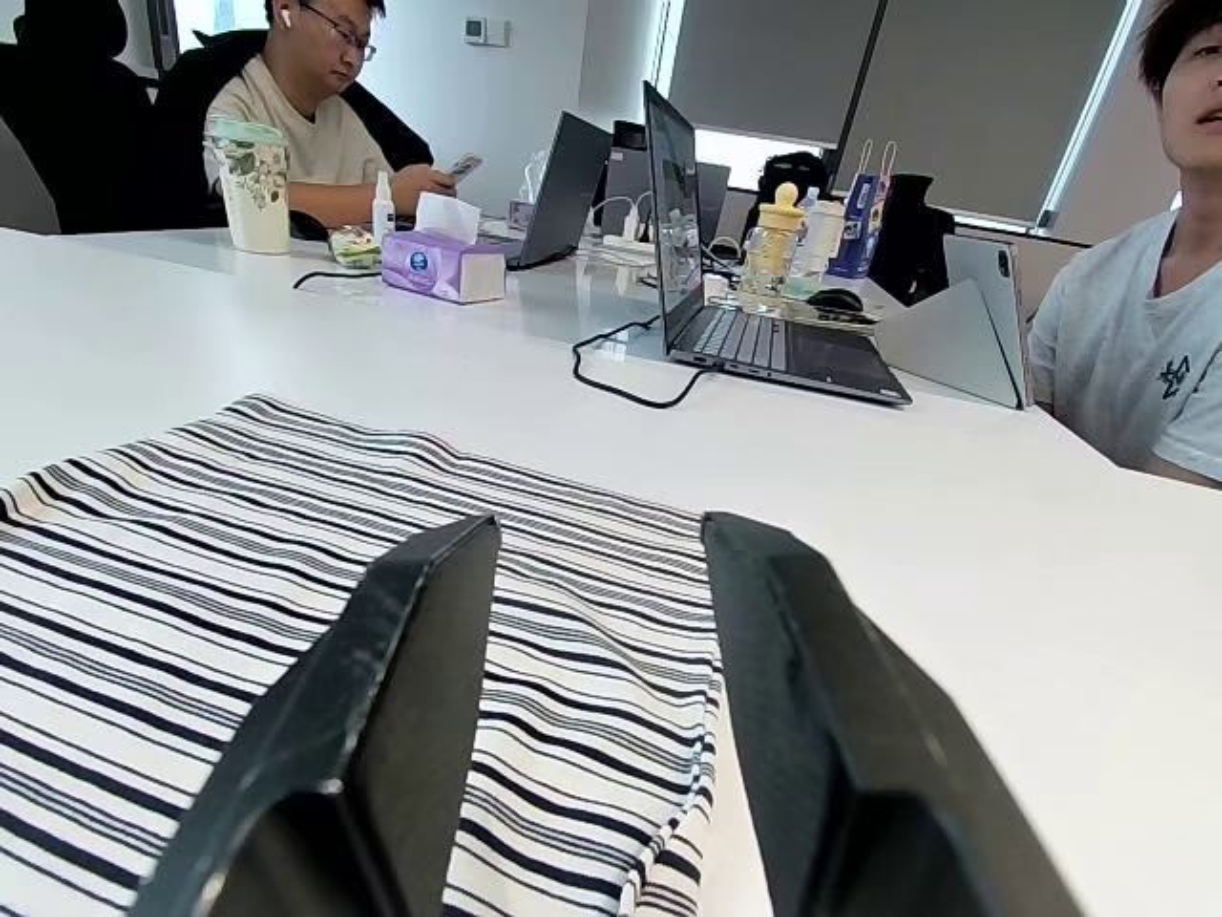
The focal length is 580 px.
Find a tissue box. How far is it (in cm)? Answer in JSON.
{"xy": [440, 266], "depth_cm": 70.7}
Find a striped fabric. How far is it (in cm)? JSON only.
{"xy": [176, 564], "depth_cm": 23.0}
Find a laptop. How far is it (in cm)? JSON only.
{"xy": [833, 362], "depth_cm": 69.7}
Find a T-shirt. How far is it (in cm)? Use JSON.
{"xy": [1127, 358], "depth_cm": 74.5}
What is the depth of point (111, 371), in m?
0.392
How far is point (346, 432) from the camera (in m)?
0.354
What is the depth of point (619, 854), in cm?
15.7
